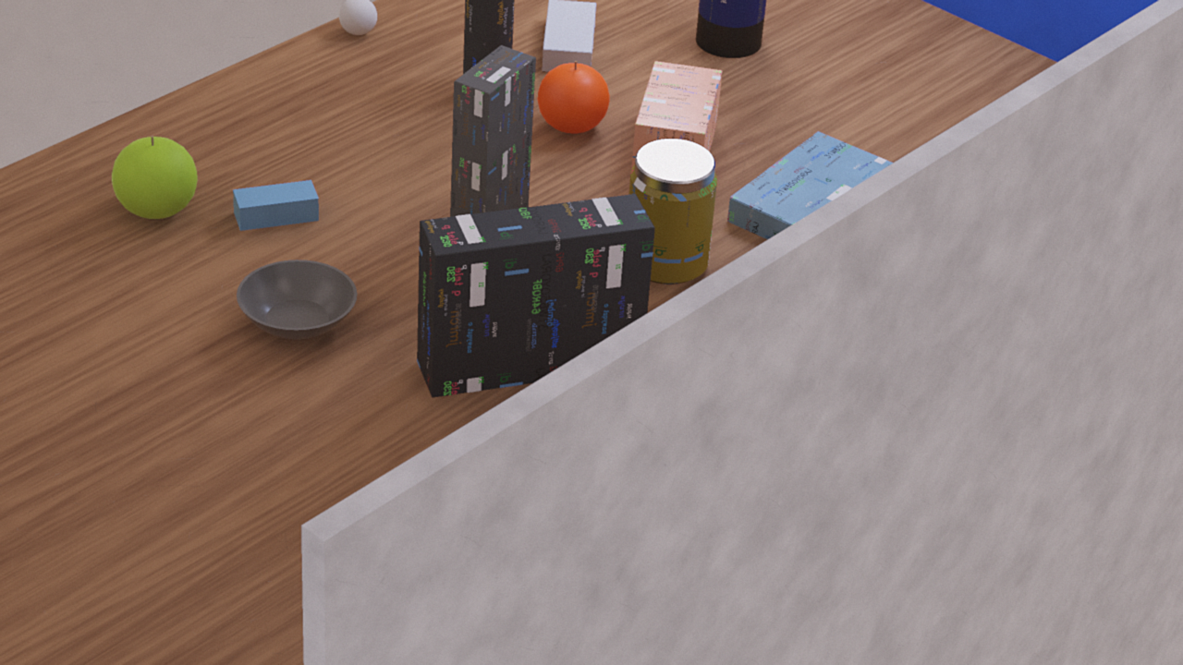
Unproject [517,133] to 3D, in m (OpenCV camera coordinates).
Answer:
(-0.073, -0.195, 2.415)

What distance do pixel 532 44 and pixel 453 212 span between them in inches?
16.35

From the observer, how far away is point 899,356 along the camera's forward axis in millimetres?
1962

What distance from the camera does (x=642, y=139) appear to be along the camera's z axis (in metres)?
2.545

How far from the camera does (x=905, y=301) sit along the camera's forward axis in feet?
6.315

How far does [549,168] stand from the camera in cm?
258.4

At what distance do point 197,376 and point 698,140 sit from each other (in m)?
0.593

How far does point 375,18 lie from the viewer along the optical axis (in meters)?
2.770

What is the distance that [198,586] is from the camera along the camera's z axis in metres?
2.042

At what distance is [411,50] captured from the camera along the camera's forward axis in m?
2.763

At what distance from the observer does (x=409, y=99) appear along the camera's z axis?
267.9 centimetres

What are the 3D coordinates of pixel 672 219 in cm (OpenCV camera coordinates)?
(7.8, -10.9, 237.5)

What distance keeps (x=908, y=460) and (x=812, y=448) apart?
0.574ft

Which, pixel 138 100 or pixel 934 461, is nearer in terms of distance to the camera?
pixel 934 461

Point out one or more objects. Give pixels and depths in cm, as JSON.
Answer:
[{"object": "ball", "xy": [358, 17], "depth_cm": 275.4}, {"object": "box", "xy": [527, 289], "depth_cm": 222.0}]

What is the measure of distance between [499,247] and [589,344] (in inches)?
6.00

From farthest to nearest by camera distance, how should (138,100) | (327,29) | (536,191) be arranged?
(138,100) > (327,29) > (536,191)

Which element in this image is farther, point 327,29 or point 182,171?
point 327,29
